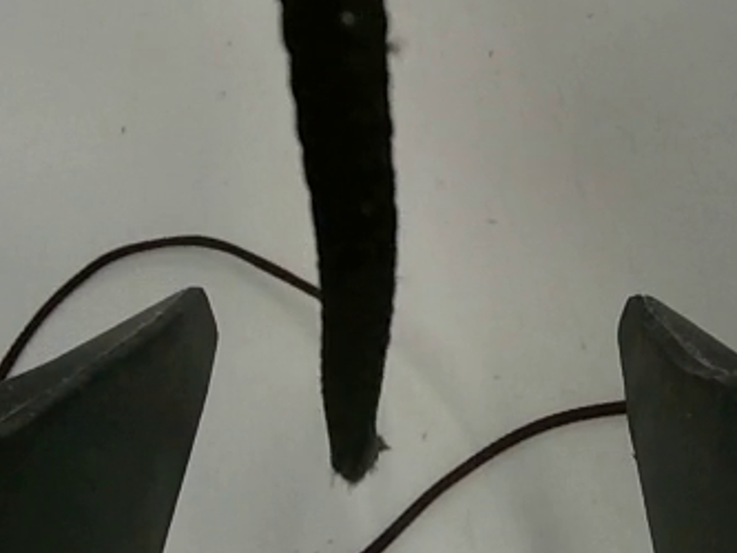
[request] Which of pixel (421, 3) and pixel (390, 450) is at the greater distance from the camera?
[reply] pixel (421, 3)
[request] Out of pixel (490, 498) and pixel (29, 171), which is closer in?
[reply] pixel (490, 498)
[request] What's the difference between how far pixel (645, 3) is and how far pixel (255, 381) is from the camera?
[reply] 5.4 cm
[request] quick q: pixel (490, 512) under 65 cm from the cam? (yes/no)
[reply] yes
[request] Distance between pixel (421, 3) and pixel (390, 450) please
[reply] 23.1 cm
